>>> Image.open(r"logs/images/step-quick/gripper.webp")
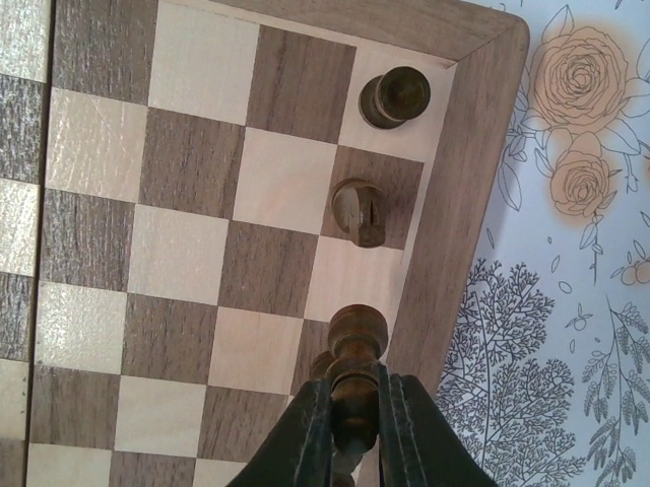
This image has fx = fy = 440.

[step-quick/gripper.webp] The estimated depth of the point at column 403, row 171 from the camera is 145mm.
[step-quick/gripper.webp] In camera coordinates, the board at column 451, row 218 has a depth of 149mm.
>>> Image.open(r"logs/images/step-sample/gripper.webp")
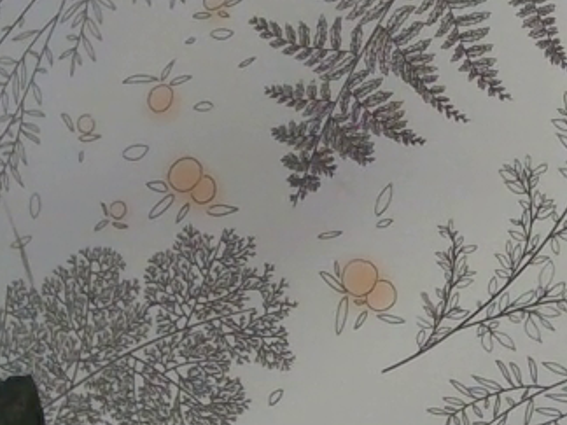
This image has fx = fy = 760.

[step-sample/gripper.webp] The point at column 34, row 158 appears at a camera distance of 246mm.
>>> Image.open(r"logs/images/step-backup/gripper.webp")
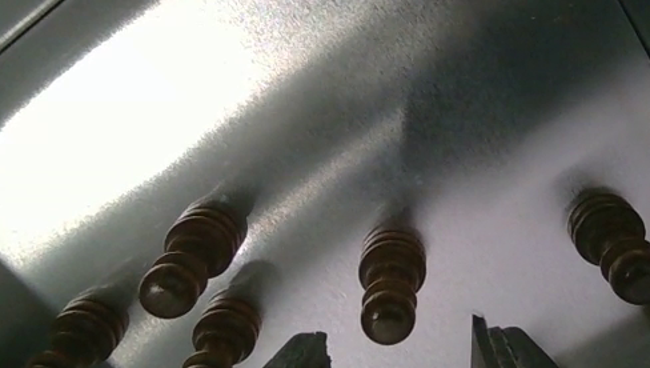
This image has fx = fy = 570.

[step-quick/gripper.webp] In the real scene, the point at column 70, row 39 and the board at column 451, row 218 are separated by 131mm, point to point.
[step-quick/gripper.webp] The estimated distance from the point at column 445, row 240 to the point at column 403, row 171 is 29mm.
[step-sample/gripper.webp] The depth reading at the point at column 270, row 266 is 216mm.
